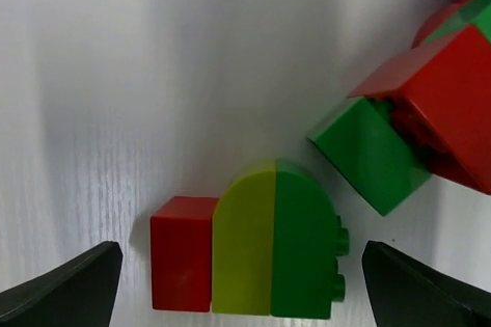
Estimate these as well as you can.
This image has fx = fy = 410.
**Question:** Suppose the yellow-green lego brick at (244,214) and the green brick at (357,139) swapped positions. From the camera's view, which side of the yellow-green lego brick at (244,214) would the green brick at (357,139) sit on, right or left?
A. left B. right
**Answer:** A

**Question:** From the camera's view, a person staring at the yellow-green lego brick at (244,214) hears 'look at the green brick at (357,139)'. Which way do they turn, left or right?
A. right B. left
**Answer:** A

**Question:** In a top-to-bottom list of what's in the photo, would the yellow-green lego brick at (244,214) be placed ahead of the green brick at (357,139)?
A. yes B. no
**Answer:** B

